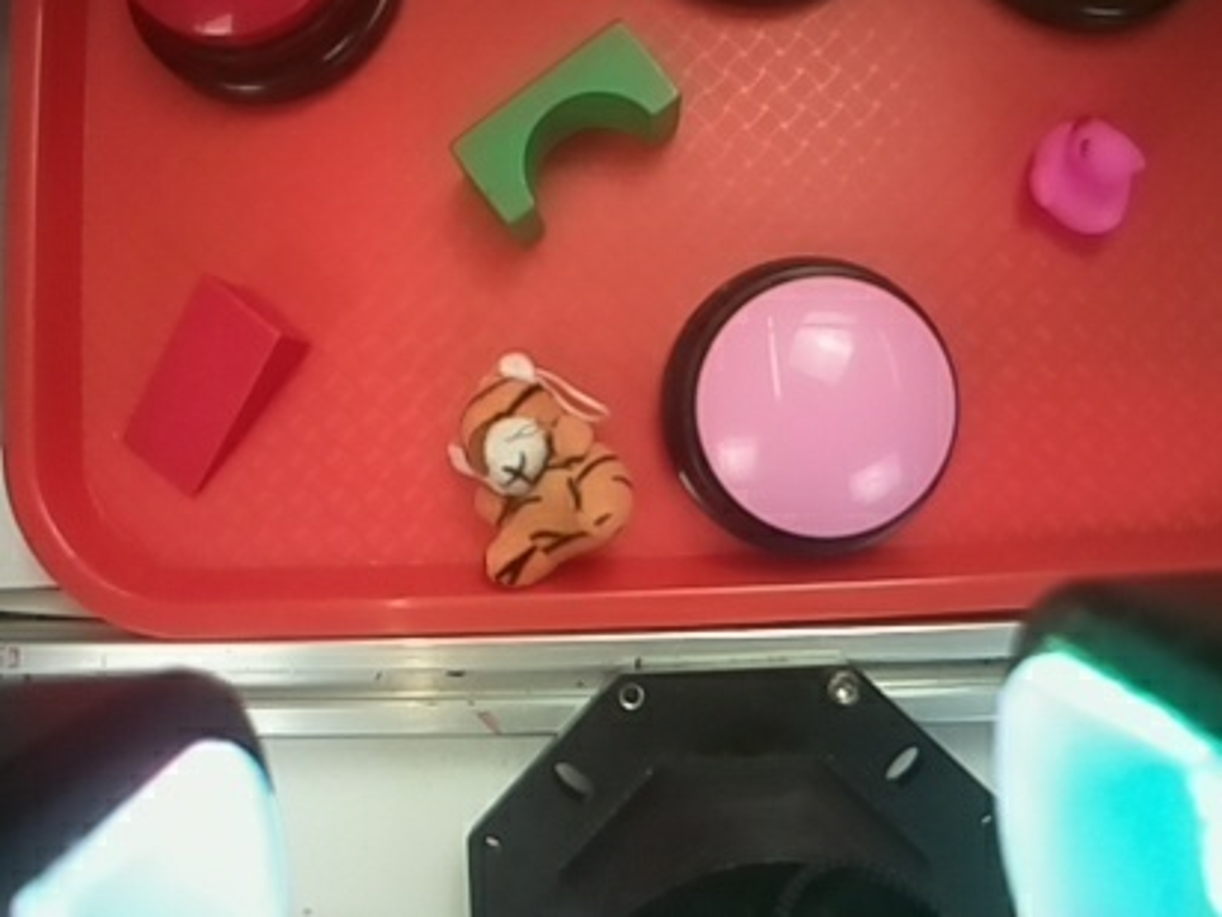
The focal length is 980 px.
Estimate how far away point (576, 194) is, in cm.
29.8
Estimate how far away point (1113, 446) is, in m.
0.296
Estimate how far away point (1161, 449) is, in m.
0.296
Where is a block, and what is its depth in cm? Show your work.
Position in the image: (559, 129)
Opposite edges: (479, 194), (660, 65)
Apparent span = √((660 - 479)² + (194 - 65)²) = 222 px
Real span ≈ 6.2 cm
Depth = focal length · real span / apparent span = 980 · 6.2 / 222 = 27.4 cm
